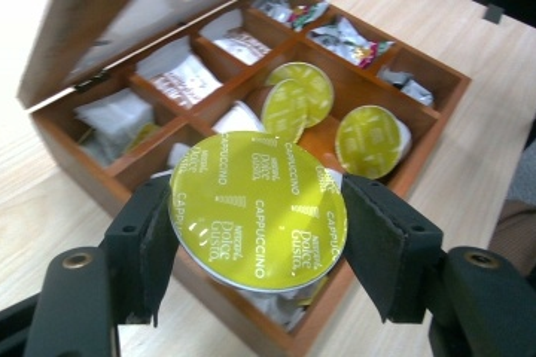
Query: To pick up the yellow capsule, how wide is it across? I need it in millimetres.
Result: 45
